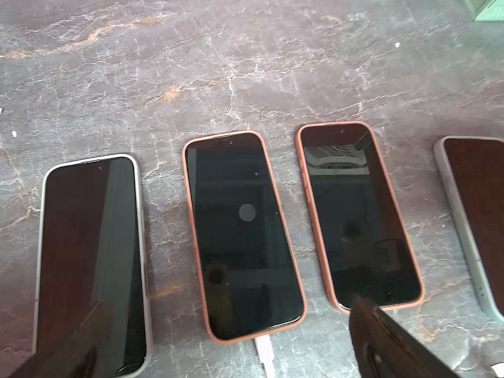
how far is the orange-cased phone at pixel (417,300) away from the gripper tips
Answer in cm. Number only. -> 17
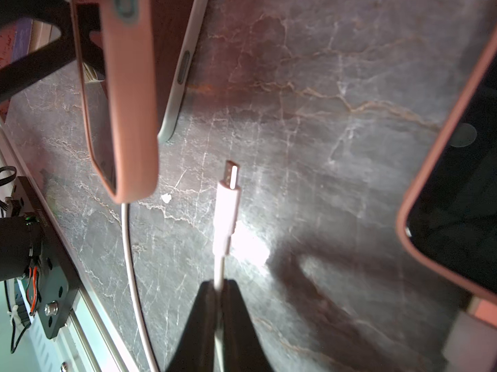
how far is the phone at pixel (472,211) away from the gripper tips
Answer in cm. Number only. -> 9
